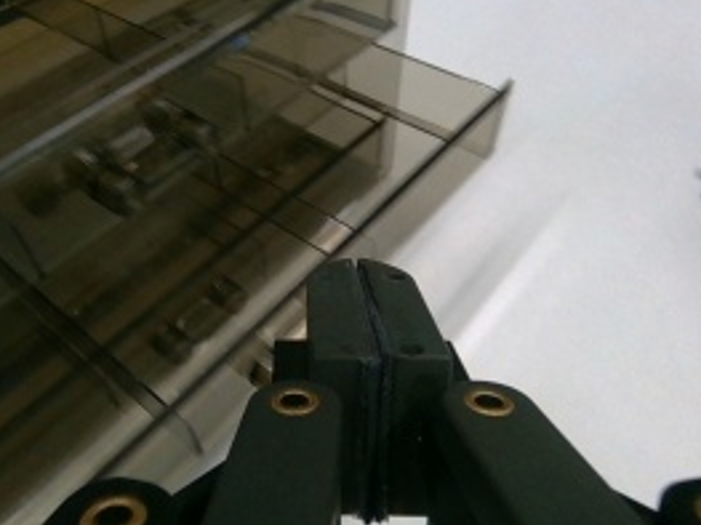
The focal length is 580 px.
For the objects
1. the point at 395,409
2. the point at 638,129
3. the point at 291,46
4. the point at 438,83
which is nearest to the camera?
the point at 395,409

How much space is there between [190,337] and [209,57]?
8.9 cm

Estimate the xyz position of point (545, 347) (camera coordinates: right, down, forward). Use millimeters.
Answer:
(70, 31, 214)

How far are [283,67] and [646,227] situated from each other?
172 mm

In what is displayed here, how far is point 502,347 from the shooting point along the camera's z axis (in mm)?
214

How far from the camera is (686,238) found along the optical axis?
9.90 inches

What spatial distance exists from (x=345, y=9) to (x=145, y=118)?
8.0cm

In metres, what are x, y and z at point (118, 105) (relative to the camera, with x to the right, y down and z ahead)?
(-0.053, -0.036, 0.129)

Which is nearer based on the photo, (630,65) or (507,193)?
(507,193)

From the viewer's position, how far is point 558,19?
365 mm

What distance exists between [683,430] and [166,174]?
18.1 cm

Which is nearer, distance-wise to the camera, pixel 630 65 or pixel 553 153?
pixel 553 153

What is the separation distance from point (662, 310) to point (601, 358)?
1.42 inches

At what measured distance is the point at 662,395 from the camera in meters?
0.204

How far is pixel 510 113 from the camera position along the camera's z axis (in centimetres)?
30.4

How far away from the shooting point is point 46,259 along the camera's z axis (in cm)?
13.2

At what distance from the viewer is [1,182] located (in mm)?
113

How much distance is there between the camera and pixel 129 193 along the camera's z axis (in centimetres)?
12.9

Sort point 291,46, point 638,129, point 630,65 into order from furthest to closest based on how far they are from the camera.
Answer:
point 630,65 → point 638,129 → point 291,46

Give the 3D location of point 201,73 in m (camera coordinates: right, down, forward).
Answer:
(-0.038, -0.048, 0.146)

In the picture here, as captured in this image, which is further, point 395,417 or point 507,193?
point 507,193

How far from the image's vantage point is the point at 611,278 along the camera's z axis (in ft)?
0.775

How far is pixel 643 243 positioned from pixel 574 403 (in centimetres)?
8.7
